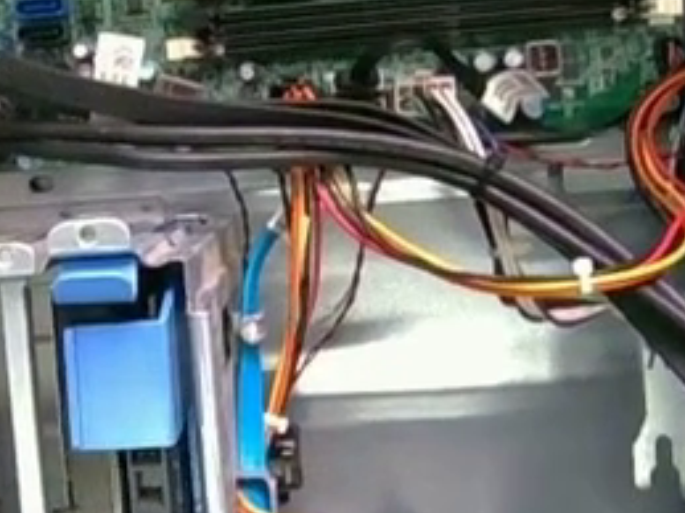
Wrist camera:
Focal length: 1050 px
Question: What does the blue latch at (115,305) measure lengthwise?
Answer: About 0.040 m, I think.

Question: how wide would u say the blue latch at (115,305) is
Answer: My estimate is 0.024 m.

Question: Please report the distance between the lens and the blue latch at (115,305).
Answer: Approximately 0.217 m.

